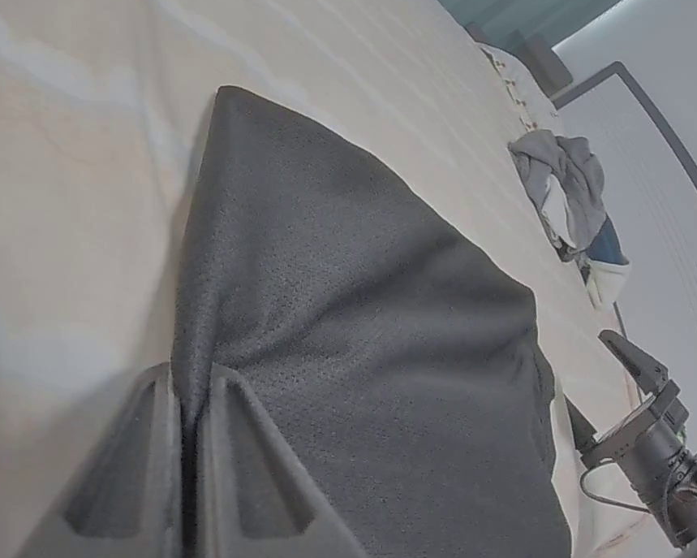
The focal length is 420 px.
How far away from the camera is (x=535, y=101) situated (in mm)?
1329

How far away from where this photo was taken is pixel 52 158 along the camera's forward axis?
0.08 meters

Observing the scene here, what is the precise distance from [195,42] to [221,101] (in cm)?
3.5

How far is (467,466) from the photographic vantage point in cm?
20.9

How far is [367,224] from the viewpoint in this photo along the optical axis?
0.18 m

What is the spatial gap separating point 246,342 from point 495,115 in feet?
2.77

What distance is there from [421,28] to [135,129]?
653mm

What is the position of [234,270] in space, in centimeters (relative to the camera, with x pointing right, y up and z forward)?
(-3.2, 0.2, 11.9)

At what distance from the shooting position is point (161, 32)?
0.13m

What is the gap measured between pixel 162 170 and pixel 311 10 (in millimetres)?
222

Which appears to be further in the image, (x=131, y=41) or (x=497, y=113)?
(x=497, y=113)

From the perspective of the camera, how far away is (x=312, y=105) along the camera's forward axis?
20.8cm

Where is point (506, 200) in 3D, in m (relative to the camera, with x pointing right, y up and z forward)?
(0.200, 0.088, 0.539)

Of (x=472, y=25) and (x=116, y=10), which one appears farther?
(x=472, y=25)

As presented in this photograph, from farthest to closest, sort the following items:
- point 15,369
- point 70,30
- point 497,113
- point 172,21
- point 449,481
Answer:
point 497,113, point 449,481, point 172,21, point 70,30, point 15,369

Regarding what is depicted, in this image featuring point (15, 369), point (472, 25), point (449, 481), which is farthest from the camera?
point (472, 25)

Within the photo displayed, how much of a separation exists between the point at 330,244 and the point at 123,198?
80 mm

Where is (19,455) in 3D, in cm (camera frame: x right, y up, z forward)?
(-5.8, -3.9, 6.4)

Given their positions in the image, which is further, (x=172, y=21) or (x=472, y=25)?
(x=472, y=25)

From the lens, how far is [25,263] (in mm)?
72

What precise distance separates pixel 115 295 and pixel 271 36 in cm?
17.3

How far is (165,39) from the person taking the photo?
0.13m

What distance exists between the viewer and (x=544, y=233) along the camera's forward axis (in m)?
0.72
